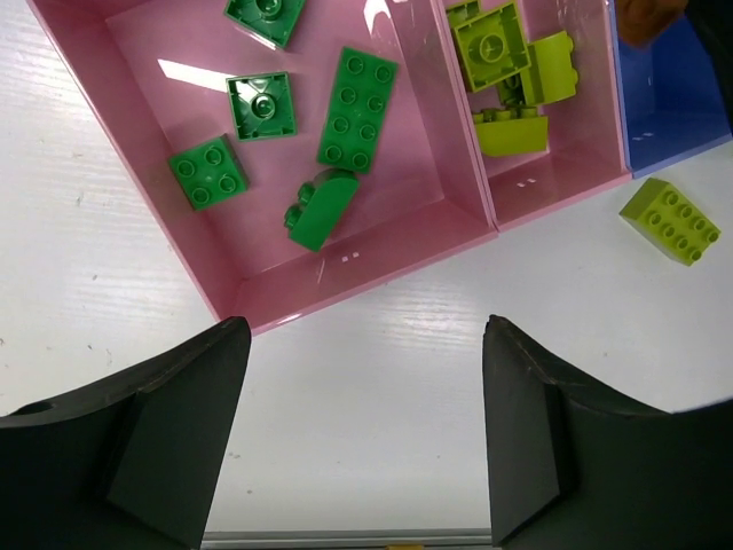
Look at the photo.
Input: If you had to point to where the large pink bin at [151, 62] is, would you point right or left of centre?
Output: Left.
Input: To centre the blue bin at [672, 111], which direction would be counterproductive to pan, left or right?
Output: Left.
Input: To drag the yellow-green brick at [660, 212] away from the centre of the photo, which way should it be pulled, right or left?
Output: Right.
